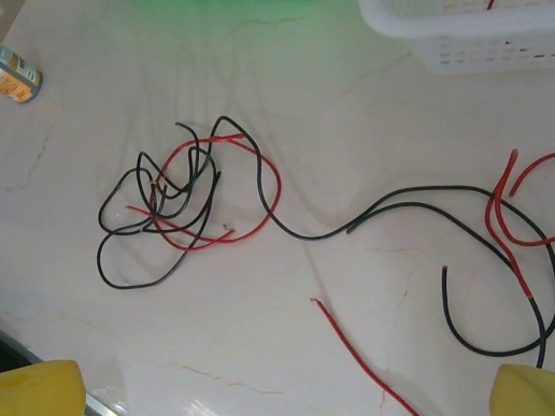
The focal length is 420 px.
1. Project the fingertip-to-white basket at <550, 19> vector onto the approach axis: how long is it? Answer in a sentence.
The gripper's remaining advance to be level with the white basket at <550, 19> is 192 millimetres.
2. The white basket at <550, 19>: left or right of the hand? Answer in a sentence.
Compared with the jaws, the white basket at <550, 19> is off to the right.
3. My camera shows the white basket at <550, 19>; should I move up or down in this frame to point straight at it? Answer in a sentence.
From the wrist cam's viewpoint, getting the tool on the white basket at <550, 19> means going up.
